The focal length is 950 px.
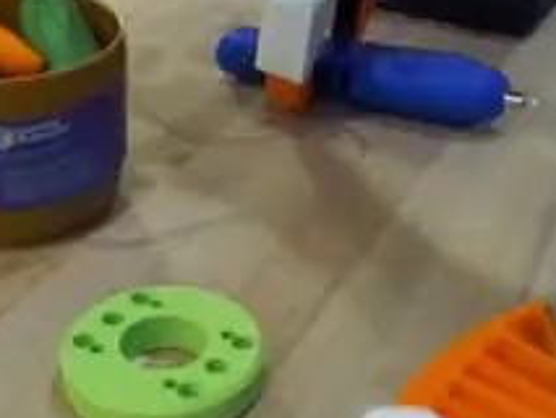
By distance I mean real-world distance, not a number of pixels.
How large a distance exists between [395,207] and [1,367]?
244mm

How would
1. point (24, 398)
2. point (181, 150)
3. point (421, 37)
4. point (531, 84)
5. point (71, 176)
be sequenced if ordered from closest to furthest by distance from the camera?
point (24, 398) → point (71, 176) → point (181, 150) → point (531, 84) → point (421, 37)

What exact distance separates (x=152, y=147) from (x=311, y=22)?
129 mm

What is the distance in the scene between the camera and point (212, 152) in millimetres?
613

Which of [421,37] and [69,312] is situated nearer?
[69,312]

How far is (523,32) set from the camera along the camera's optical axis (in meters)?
0.796

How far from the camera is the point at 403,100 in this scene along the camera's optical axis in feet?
2.109

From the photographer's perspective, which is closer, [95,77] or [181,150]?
[95,77]

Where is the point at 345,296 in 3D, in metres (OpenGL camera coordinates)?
(0.035, -0.045, -0.484)

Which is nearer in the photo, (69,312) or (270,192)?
(69,312)

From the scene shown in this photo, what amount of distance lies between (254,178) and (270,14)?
11.2 cm

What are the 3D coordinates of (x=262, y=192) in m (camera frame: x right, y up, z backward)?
(-0.009, 0.010, -0.572)

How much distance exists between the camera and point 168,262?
1.662 ft

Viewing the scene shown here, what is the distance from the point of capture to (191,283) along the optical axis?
49.1 cm

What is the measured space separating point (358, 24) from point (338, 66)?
3.5 cm

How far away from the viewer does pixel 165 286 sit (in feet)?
1.607

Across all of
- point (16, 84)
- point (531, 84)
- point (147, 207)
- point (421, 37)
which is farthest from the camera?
point (421, 37)

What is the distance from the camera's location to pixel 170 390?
389mm

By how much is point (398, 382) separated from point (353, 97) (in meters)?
0.279

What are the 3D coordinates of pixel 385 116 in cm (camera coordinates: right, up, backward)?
(7.4, 6.3, -66.3)

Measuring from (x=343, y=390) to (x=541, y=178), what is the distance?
24.3 centimetres

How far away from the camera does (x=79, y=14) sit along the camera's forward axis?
1.814 feet

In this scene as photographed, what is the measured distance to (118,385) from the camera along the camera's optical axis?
0.391 meters
